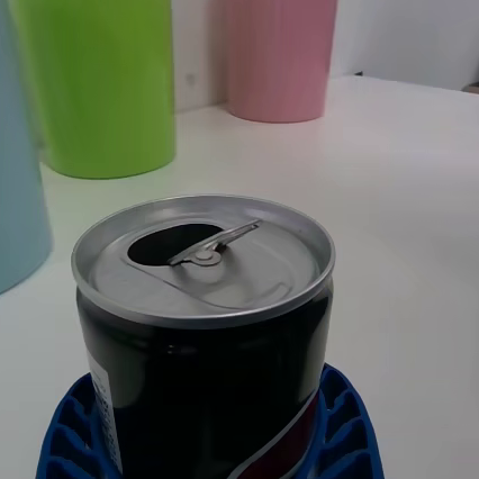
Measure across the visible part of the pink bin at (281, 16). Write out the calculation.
Physical size ≈ 14.7 cm
Edges: (227, 33), (333, 33)
Size in pixels = 333 − 227 = 106 px
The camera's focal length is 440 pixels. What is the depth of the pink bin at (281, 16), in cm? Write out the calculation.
Depth = focal length × physical size ÷ size in pixels = 440 × 14.7 ÷ 106 = 61.0 cm
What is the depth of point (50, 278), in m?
0.31
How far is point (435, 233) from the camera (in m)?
0.36
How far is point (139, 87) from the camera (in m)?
0.44
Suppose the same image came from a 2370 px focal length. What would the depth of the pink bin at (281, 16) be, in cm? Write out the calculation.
Depth = focal length × physical size ÷ size in pixels = 2370 × 14.7 ÷ 106 = 328.7 cm
